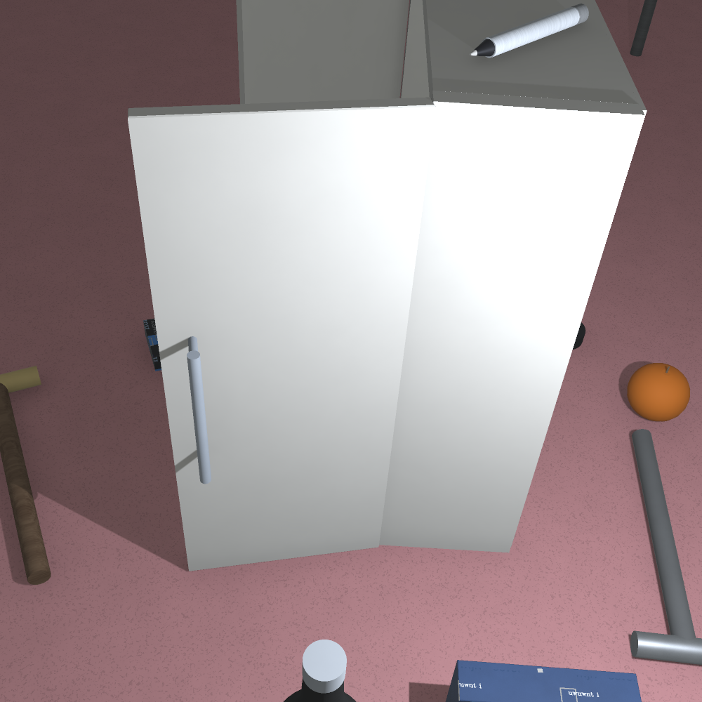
The distance of the marker at (531, 31) from the hammer at (667, 568) is about 24.3 inches.
The depth of the spot at pixel (405, 97) is 43.1 inches.
Along the camera's viewing axis, the hammer at (667, 568) is 38.3 inches out.
The marker at (531, 31) sits 27.6 inches from the camera.
The depth at the spot at pixel (38, 540) is 37.7 inches.
Of the spot at pixel (660, 518) and the spot at pixel (126, 188), the shallower in depth is the spot at pixel (660, 518).
For the spot at pixel (531, 232) versus the spot at pixel (78, 416), closer to the camera is the spot at pixel (531, 232).
In this image, the depth of the spot at pixel (317, 495) is roughly 35.9 inches.
